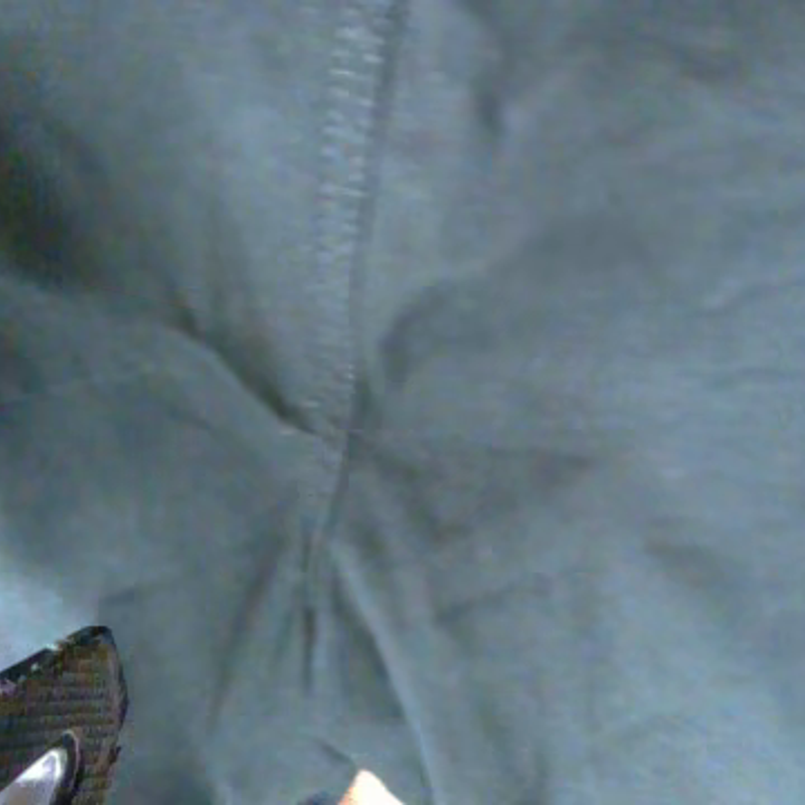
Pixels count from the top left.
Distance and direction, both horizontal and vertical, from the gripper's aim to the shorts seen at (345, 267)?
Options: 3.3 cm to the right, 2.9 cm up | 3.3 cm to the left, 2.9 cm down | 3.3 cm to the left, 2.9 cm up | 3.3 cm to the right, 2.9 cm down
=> 3.3 cm to the left, 2.9 cm up
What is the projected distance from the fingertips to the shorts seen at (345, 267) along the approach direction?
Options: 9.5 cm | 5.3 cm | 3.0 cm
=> 9.5 cm
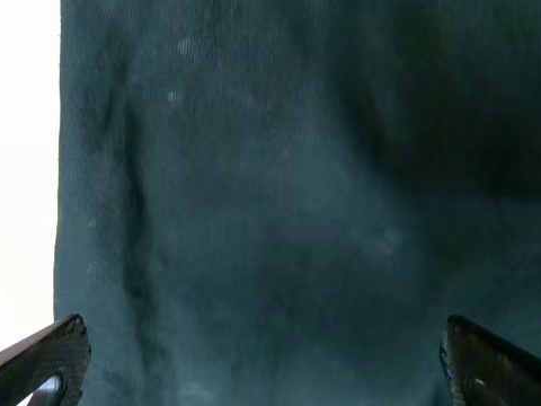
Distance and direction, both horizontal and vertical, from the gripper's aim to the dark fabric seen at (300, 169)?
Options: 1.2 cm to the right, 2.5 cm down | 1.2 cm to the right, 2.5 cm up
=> 1.2 cm to the right, 2.5 cm up
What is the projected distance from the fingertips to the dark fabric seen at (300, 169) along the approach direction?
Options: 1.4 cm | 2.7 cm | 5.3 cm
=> 5.3 cm
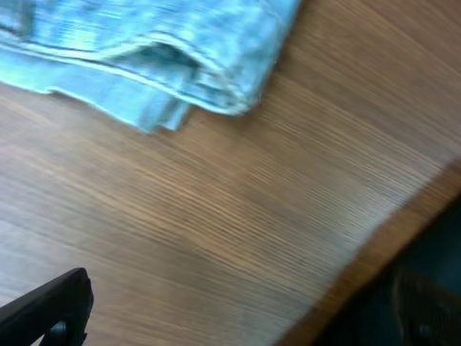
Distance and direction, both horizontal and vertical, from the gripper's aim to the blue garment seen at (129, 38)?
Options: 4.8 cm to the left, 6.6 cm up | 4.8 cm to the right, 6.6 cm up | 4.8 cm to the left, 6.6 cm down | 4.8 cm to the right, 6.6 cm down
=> 4.8 cm to the left, 6.6 cm up
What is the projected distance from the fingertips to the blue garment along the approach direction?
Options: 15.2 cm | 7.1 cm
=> 7.1 cm
